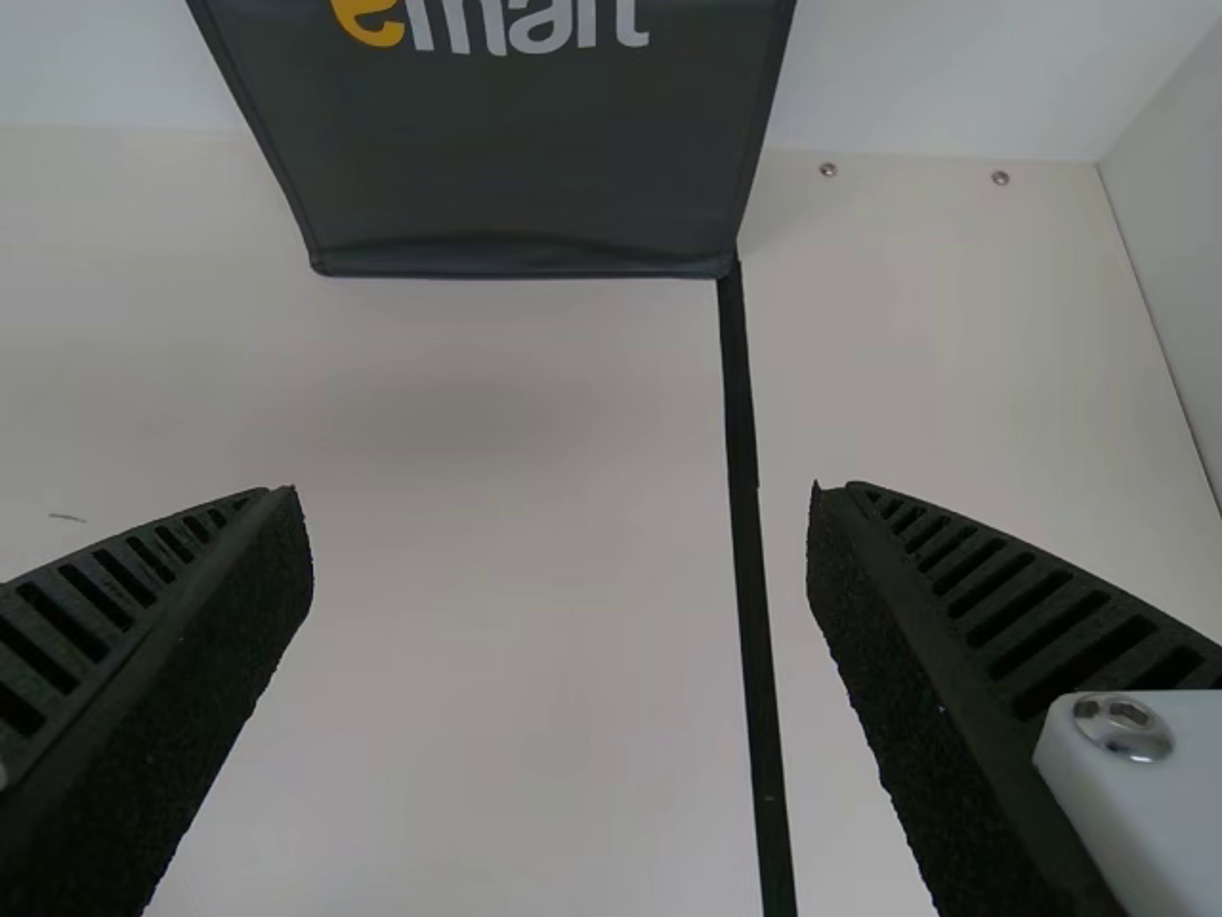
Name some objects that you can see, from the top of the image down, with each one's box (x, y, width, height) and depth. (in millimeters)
- dark gray emart bag: [187, 0, 605, 277], 416 mm
- black strap: [718, 258, 78, 659], 423 mm

